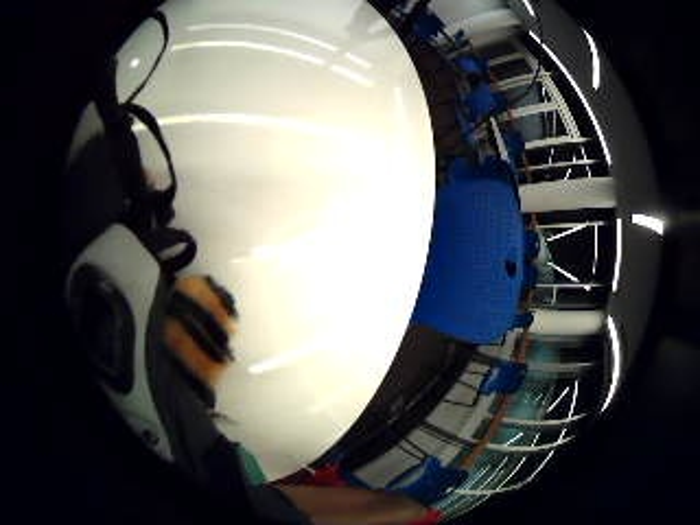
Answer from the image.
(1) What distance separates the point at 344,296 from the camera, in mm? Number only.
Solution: 94
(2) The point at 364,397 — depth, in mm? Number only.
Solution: 107
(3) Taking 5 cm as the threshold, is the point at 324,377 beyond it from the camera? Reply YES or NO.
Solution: YES.
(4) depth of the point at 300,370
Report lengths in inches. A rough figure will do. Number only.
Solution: 3
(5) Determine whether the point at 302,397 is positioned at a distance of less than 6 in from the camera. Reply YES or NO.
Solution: YES.
